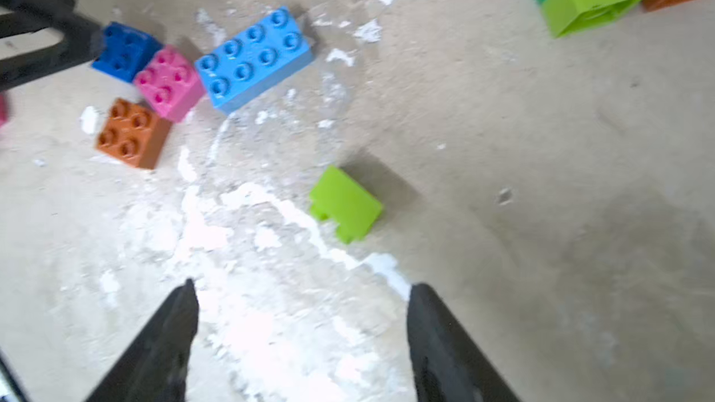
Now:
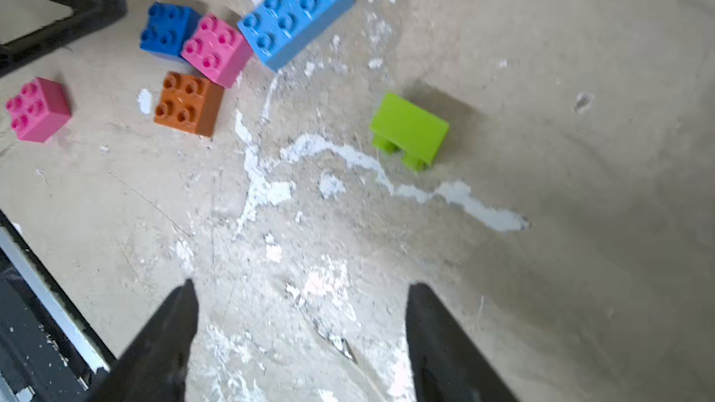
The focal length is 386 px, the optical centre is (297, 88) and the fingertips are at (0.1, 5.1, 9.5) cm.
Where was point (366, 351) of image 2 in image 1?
out of view
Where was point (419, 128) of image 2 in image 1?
[355, 205]
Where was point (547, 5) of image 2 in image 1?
[487, 98]
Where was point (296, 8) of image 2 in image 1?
[255, 59]
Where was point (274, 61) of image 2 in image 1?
[226, 106]
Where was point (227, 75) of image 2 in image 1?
[177, 110]
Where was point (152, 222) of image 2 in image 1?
[79, 249]
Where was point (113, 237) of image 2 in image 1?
[35, 259]
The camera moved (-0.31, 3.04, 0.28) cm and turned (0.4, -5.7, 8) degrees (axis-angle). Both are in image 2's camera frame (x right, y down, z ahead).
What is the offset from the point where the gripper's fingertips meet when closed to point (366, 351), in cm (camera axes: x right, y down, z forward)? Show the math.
In image 1: out of view, so can't triangulate
Estimated depth: about 19.0 cm
Right of the camera: about 3.4 cm
Down from the camera: about 12.1 cm
From the fingertips = (right, down, depth) - fingertips = (3.4, 12.1, 19.0) - (0.1, 5.1, 9.5) = (3.3, 7.0, 9.5) cm
Between the fingers? no
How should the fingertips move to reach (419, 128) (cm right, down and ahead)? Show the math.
In image 1: (355, 205)
Lens distortion: small, but non-square pixels can throw off triangulation
Estimated depth: about 17.4 cm
Right of the camera = (x - centre x) * depth / focal length = (419 - 297) * 17.4 / 386 = 5.5 cm
Down from the camera = (y - centre y) * depth / focal length = (128 - 88) * 17.4 / 386 = 1.8 cm
From the fingertips = (right, down, depth) - fingertips = (5.5, 1.8, 17.4) - (0.1, 5.1, 9.5) = (5.4, -3.3, 7.9) cm
Between the fingers? no
